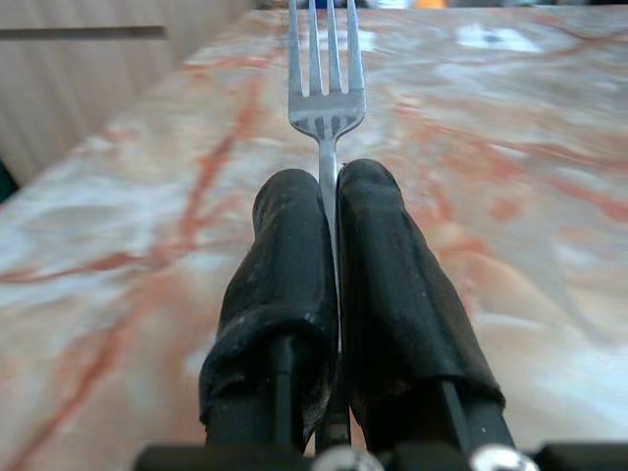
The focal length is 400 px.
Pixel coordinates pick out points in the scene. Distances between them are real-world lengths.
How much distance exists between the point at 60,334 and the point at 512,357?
21.2 cm

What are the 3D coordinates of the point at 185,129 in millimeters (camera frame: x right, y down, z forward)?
(-119, -95, 365)

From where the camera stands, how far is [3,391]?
0.169m

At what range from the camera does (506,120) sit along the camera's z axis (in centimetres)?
34.8

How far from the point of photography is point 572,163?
0.290 meters

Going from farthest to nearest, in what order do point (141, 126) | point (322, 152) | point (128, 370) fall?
point (141, 126)
point (128, 370)
point (322, 152)

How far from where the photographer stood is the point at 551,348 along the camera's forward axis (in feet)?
0.567

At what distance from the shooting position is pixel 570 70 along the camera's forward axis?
43.7 centimetres

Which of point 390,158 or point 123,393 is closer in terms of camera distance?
point 123,393

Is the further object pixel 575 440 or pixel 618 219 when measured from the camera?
pixel 618 219

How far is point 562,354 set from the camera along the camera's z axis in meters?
0.170

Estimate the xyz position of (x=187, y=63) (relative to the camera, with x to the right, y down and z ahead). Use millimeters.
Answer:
(-167, -224, 520)

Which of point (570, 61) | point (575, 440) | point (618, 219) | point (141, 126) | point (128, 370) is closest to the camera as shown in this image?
point (575, 440)

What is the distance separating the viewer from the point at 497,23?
613mm

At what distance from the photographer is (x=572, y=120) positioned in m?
0.344

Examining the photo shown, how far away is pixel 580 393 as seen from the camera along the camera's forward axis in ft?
0.513

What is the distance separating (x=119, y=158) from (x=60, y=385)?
0.686 feet

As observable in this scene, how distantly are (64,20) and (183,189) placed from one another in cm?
74.6

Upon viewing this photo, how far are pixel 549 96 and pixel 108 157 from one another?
416 mm

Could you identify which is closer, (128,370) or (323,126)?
(323,126)

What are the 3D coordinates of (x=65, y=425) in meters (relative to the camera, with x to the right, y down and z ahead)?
(-0.099, 0.078, 0.157)

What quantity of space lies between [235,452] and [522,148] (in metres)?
0.327

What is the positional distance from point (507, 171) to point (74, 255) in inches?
11.69
